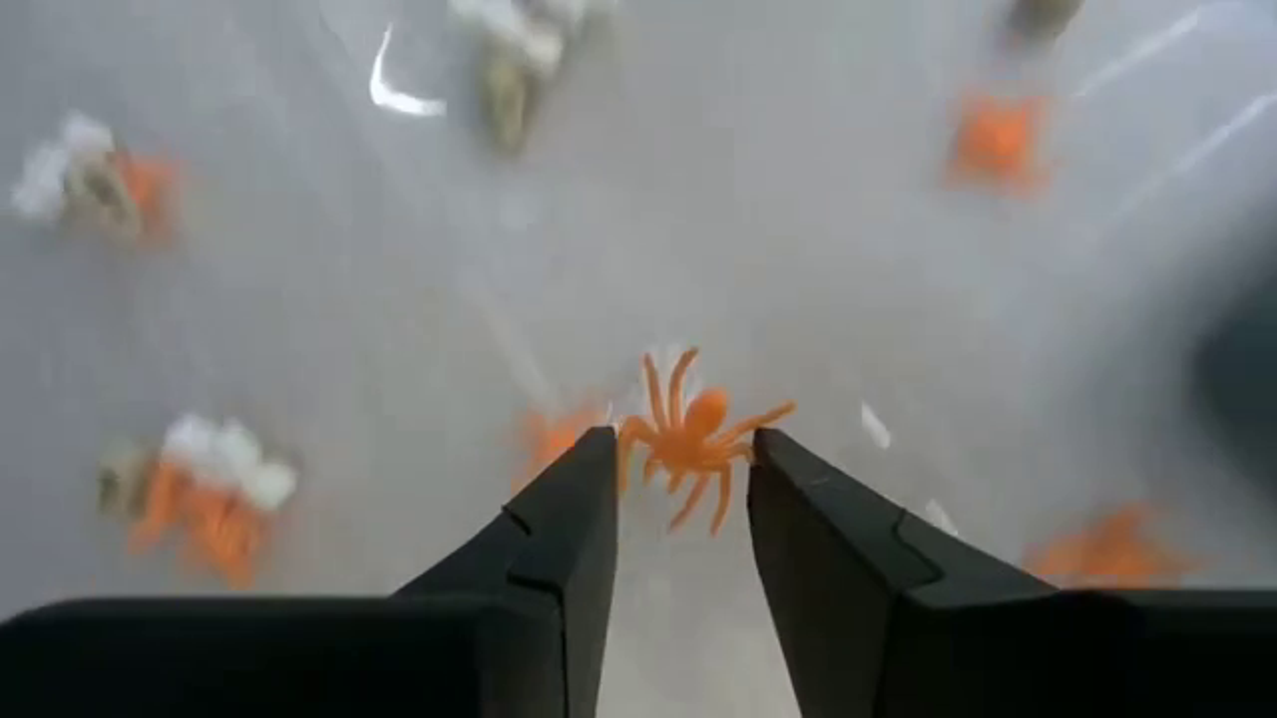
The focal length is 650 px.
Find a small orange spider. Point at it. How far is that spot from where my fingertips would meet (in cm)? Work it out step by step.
Where the fingertips would meet: at (696, 466), depth ≈ 10.9 cm
Small orange spider: at (994, 138), depth ≈ 17.7 cm
Forward = object depth - fingertip depth = 17.7 - 10.9 = 6.8 cm
Right of the fingertips ≈ 8.9 cm
Down from the fingertips ≈ -7.8 cm
Distance = √(forward² + right² + down²) = √(6.8² + 8.9² + (-7.8)²) = 13.6 cm
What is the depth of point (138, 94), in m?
0.210
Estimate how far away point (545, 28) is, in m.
0.188
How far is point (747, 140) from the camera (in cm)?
18.5
